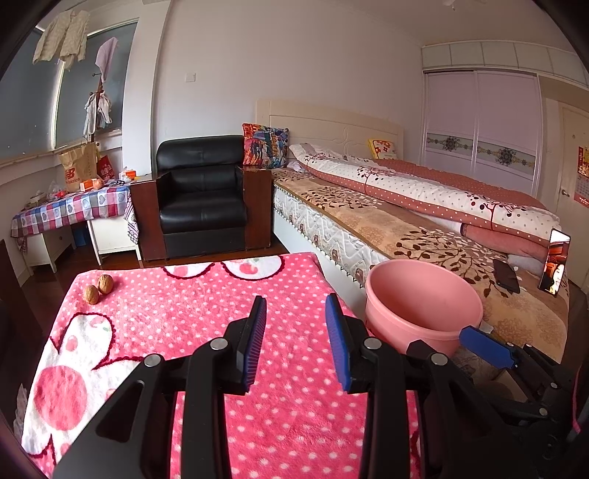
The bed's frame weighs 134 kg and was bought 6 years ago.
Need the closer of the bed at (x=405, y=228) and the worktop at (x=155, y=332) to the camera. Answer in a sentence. The worktop is closest.
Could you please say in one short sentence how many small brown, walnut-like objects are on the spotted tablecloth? There are two of them.
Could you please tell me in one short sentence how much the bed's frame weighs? The bed's frame weighs 134 kg.
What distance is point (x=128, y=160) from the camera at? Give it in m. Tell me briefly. Depth: 1.5 m.
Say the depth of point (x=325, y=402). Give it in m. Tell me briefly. 0.2 m or so.
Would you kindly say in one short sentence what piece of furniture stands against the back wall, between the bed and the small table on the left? It is a black armchair.
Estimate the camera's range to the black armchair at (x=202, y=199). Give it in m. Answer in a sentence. The depth is 1.4 m.
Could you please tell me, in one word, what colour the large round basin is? Pink
